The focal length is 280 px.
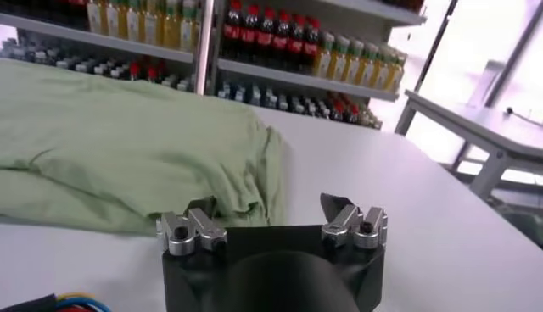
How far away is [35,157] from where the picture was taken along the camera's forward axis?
24.3cm

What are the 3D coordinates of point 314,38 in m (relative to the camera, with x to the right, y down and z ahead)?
(0.180, -0.546, 1.269)

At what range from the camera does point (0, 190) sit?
207 mm

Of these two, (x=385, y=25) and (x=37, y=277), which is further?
(x=385, y=25)

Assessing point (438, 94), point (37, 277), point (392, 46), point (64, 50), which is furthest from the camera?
point (438, 94)

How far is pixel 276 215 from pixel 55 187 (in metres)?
0.180

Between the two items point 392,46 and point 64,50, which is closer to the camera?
point 64,50

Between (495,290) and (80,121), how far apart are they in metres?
0.440

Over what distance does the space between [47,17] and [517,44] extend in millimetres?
2729

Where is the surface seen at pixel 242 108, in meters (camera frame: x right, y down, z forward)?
(-0.054, -0.085, 0.468)

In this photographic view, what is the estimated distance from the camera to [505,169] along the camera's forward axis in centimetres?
78.2

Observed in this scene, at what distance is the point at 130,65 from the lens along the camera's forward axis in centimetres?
129.2

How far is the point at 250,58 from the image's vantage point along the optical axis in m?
1.295

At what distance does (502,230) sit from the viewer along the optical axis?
0.313 m

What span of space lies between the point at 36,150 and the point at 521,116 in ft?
5.119

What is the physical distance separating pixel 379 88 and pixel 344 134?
1.034 metres

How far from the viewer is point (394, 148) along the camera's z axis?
1.551ft

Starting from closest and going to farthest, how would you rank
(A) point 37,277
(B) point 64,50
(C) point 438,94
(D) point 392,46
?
(A) point 37,277
(B) point 64,50
(D) point 392,46
(C) point 438,94

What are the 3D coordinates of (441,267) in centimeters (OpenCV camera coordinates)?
(14.2, 9.2, 23.8)

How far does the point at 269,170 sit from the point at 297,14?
1.310m

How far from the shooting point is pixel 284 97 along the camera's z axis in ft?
4.846

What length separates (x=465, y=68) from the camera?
2.000 meters

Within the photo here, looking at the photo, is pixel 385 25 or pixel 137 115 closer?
pixel 137 115
